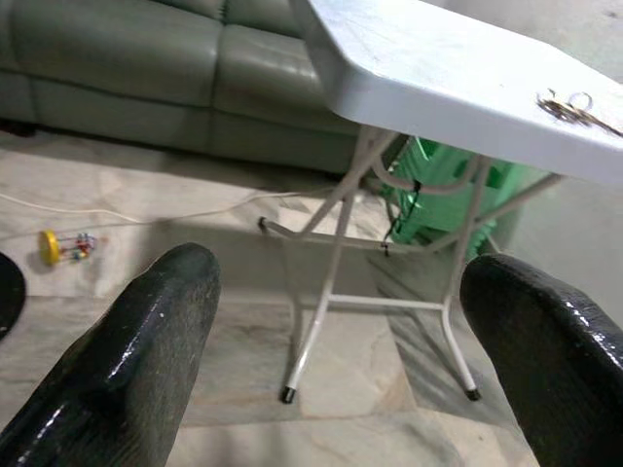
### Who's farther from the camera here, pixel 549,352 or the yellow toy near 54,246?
yellow toy near 54,246

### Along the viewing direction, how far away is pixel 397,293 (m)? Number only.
1.18

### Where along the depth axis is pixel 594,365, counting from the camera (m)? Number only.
0.06

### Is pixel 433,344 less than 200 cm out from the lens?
Yes

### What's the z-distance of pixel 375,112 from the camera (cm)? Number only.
33

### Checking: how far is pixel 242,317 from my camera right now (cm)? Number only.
96

